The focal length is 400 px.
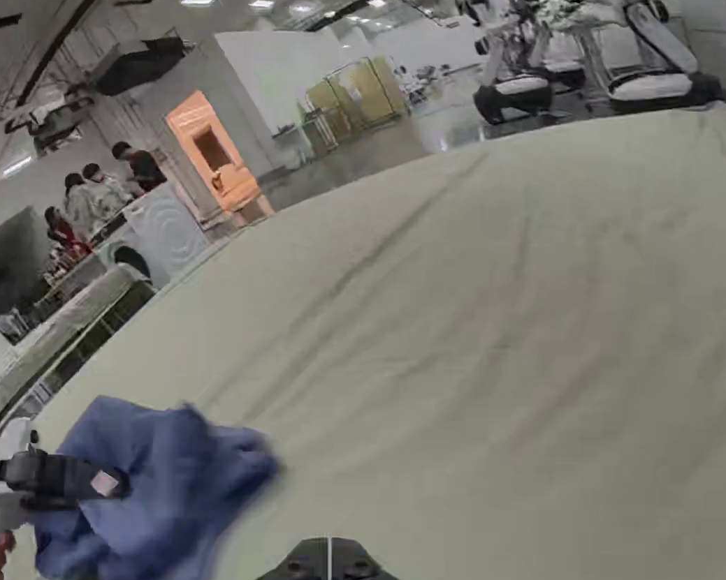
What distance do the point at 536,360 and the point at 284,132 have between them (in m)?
7.41

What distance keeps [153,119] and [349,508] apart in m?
8.79

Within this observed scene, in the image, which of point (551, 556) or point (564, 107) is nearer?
point (551, 556)

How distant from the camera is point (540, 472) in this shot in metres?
0.19

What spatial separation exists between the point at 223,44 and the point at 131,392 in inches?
293.20

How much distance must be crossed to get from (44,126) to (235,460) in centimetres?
831.2

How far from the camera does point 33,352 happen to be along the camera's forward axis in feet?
4.40

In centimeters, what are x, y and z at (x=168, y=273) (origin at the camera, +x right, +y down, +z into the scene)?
(-137.3, -16.0, 261.6)

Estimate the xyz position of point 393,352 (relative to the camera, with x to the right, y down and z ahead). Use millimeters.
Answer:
(26, 53, 336)

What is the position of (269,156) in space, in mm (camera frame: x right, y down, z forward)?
(-1651, -2500, 6995)

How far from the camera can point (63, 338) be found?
58.84 inches

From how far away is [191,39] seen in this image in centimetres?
599.9

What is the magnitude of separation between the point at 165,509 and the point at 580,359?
12.22 inches

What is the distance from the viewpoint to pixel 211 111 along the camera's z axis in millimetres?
6753

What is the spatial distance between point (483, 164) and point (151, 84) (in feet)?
27.20

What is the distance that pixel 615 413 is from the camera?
0.20 metres

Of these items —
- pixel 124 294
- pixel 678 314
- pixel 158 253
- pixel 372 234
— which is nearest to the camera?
pixel 678 314

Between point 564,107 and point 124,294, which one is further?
point 564,107

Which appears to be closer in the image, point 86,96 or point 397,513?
point 397,513

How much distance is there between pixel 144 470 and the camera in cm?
27.7

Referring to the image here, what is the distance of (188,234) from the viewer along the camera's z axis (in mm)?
2854

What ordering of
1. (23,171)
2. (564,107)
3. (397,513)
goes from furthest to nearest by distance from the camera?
(23,171) → (564,107) → (397,513)

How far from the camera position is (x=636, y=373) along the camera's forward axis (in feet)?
0.69
